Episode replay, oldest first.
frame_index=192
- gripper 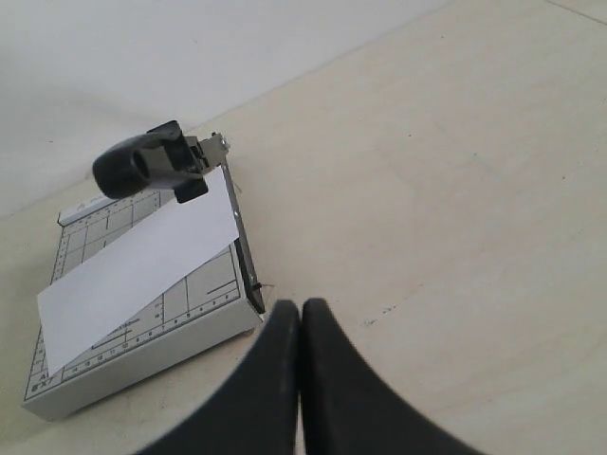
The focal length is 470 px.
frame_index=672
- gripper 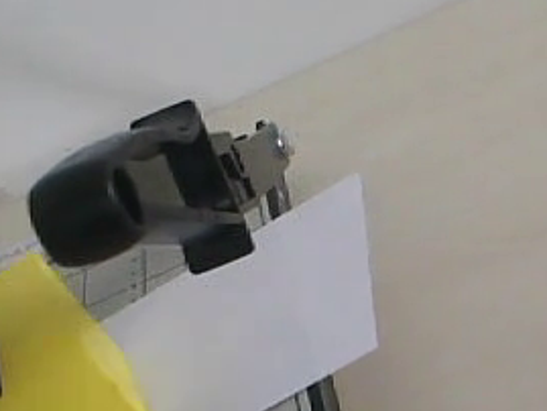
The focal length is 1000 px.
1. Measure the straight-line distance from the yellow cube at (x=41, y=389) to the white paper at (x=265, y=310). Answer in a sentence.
My estimate is 3.8 inches.
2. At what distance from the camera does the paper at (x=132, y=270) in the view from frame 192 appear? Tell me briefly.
Looks like 15.3 inches.
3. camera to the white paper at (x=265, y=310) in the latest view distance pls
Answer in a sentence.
The camera is 15.9 inches from the white paper at (x=265, y=310) in the latest view.
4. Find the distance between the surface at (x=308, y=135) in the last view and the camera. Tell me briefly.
22.5 inches, roughly.
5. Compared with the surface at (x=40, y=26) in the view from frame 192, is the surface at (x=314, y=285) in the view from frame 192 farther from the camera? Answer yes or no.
no
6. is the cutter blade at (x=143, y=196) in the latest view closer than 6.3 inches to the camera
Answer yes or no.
no
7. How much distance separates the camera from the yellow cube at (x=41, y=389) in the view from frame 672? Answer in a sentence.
The yellow cube at (x=41, y=389) in the view from frame 672 sits about 13.6 inches away.
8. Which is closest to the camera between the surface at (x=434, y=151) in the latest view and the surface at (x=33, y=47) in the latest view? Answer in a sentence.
The surface at (x=434, y=151) in the latest view is nearer the lens.
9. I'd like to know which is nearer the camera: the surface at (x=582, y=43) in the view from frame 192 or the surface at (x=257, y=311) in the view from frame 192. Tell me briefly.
Closer: the surface at (x=257, y=311) in the view from frame 192
